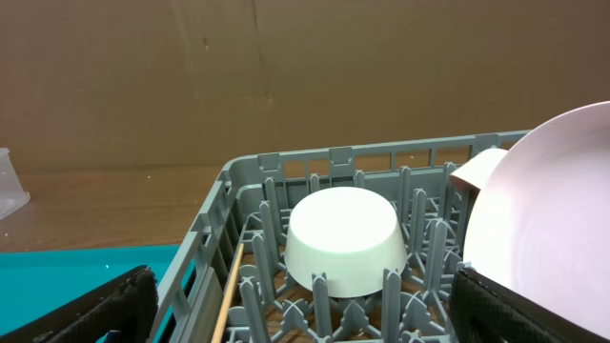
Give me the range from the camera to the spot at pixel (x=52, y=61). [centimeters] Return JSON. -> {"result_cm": 61.0}
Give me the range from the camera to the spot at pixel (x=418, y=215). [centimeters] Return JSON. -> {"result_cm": 31.7}
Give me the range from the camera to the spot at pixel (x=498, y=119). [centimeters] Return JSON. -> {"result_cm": 56.9}
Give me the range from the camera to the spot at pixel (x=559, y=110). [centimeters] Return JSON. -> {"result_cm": 55.3}
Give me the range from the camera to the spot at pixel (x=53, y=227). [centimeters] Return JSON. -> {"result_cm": 49.9}
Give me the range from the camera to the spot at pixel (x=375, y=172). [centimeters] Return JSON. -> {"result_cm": 42.0}
